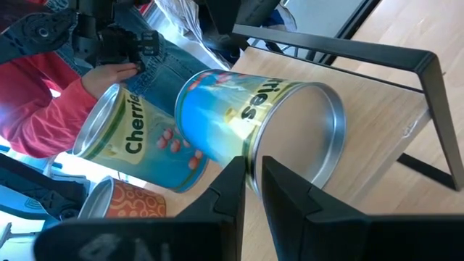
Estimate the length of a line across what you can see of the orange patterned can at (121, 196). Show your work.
Real size ≈ 7.6 cm
Edge pixels: (87, 197), (162, 196)
Apparent size = √((162 − 87)² + (197 − 196)²) = 75 px
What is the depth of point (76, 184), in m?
0.61
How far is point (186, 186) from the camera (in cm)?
22.3
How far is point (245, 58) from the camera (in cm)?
26.5
